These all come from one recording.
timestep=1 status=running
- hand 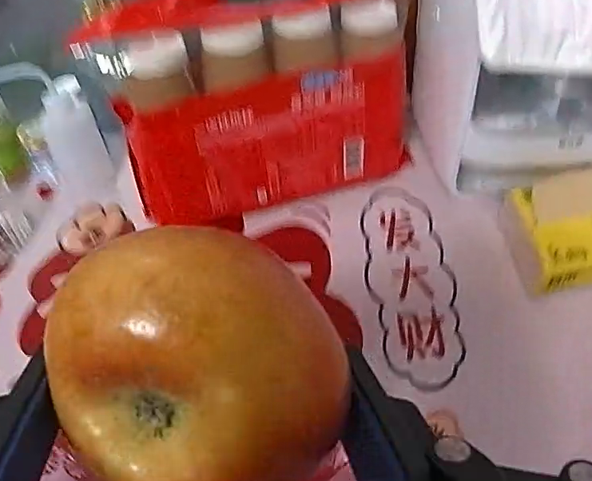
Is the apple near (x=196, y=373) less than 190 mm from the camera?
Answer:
yes
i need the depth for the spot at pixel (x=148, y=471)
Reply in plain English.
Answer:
Depth: 79 mm.
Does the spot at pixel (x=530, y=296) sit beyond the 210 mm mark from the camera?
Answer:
yes
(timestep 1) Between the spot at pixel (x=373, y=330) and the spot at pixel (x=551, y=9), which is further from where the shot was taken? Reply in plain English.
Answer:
The spot at pixel (x=373, y=330) is the farther one.
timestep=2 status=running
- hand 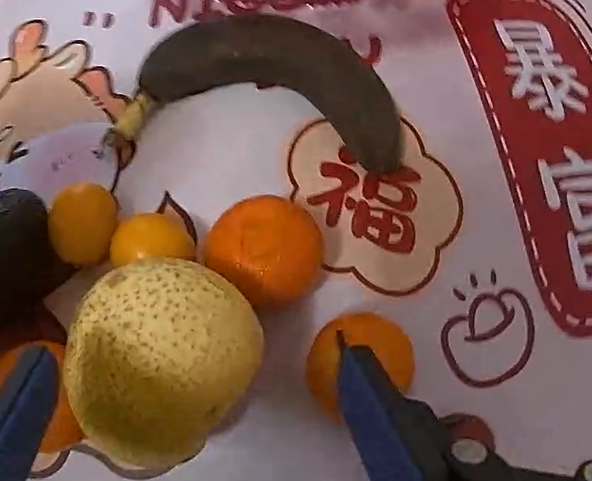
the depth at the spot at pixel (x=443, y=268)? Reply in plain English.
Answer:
The camera is 205 mm from the spot at pixel (x=443, y=268).
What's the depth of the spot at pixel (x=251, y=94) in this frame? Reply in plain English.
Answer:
Looks like 237 mm.
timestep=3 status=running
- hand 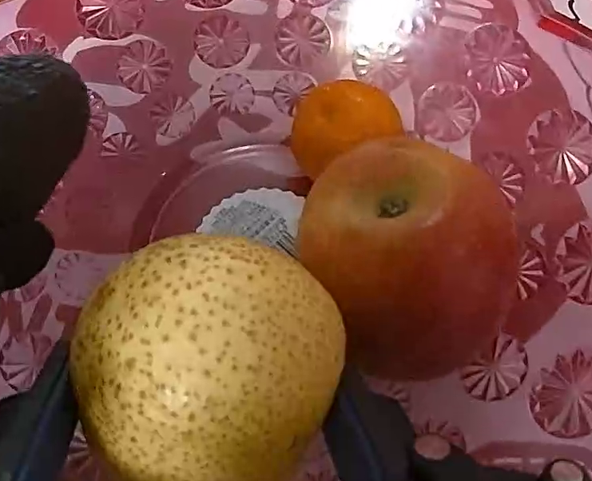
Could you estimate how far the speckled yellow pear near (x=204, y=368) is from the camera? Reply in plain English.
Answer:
Looks like 80 mm.
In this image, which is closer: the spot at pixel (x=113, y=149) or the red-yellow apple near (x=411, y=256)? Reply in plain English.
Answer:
The red-yellow apple near (x=411, y=256) is closest.
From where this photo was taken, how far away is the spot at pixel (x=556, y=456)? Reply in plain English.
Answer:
Depth: 112 mm.
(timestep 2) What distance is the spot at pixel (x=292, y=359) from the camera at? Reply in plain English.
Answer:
193 mm from the camera.
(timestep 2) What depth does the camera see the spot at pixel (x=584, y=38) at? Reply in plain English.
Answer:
About 251 mm from the camera.
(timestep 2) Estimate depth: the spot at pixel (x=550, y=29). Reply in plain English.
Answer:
Its depth is about 253 mm.
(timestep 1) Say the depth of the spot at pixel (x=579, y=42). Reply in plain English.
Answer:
I'd estimate 329 mm.
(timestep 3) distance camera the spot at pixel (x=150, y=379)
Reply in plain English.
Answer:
The depth is 80 mm.
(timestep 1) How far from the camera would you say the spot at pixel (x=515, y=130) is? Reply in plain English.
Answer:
416 mm, roughly.
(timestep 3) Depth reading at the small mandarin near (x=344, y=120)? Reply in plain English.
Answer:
162 mm, roughly.
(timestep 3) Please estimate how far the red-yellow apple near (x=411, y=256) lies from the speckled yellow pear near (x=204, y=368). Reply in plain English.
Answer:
~59 mm
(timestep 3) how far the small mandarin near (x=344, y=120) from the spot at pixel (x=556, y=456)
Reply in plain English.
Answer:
Close to 125 mm.
